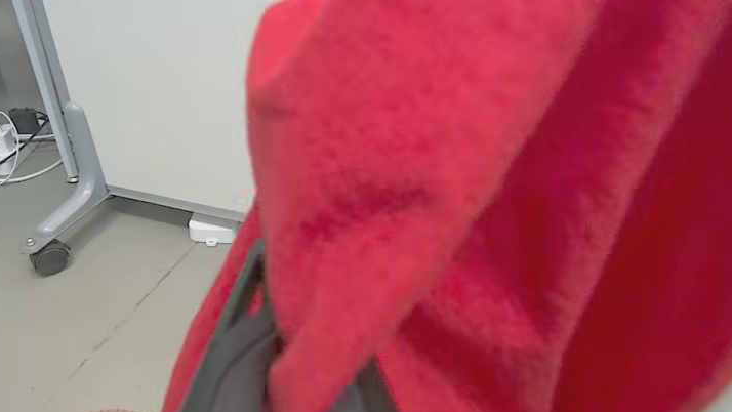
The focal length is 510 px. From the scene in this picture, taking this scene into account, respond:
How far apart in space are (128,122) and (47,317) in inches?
13.51

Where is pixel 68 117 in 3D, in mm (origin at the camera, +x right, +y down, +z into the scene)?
(-517, -156, 808)

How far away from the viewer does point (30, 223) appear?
90.4cm

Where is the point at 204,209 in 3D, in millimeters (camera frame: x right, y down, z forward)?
(-289, 6, 862)

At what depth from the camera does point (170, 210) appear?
0.968 m

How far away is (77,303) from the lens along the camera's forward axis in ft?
2.447

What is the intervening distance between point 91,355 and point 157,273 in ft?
0.602

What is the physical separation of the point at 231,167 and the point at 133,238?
0.265 m

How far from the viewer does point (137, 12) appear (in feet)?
2.251

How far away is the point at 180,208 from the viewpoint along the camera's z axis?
87.6cm

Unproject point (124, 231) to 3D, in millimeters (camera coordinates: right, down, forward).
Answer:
(-463, 47, 902)

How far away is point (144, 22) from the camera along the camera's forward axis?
2.266 ft

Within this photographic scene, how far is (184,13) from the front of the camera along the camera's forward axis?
66.9cm

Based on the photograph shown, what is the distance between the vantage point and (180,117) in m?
0.765

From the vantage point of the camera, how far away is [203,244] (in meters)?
0.887
